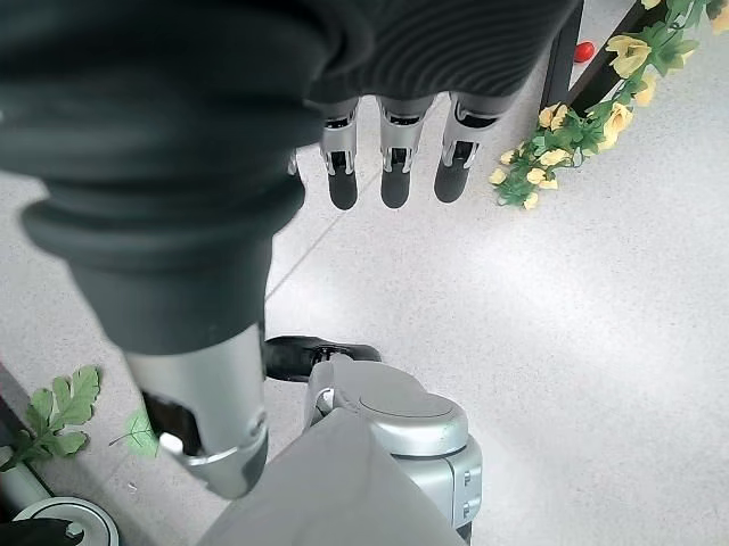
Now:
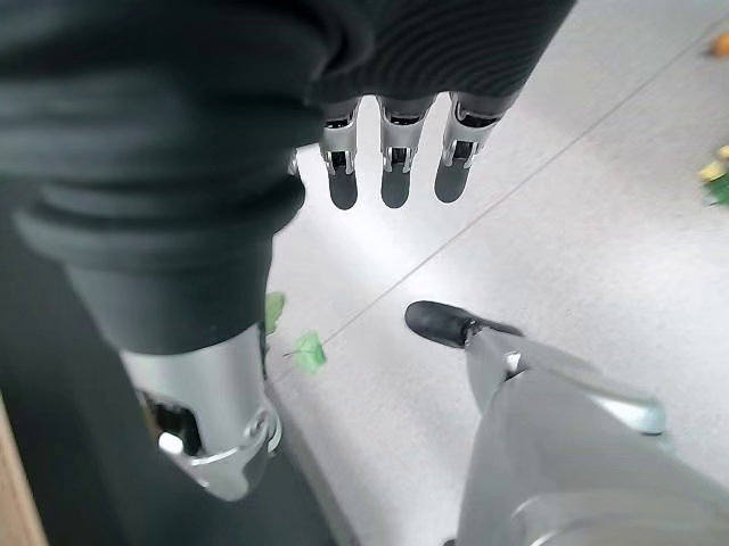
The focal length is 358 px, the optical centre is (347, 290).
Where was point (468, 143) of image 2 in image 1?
on the gripper
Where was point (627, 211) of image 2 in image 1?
[437, 220]
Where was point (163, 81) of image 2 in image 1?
on the gripper
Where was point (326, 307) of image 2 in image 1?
hidden
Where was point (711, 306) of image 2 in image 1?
[519, 294]
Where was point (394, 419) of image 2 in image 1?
hidden
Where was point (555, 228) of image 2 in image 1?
[382, 244]
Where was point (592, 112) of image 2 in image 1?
hidden
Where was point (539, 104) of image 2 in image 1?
hidden
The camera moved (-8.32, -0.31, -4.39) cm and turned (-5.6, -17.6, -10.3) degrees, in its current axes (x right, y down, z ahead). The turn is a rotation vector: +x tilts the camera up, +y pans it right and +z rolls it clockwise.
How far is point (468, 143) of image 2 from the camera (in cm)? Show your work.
Same point in image 1: it moves with the camera, so can't triangulate
Depth ≈ 14.6 cm
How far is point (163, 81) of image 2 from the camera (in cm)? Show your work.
Same point in image 1: it moves with the camera, so can't triangulate
Depth ≈ 4.3 cm
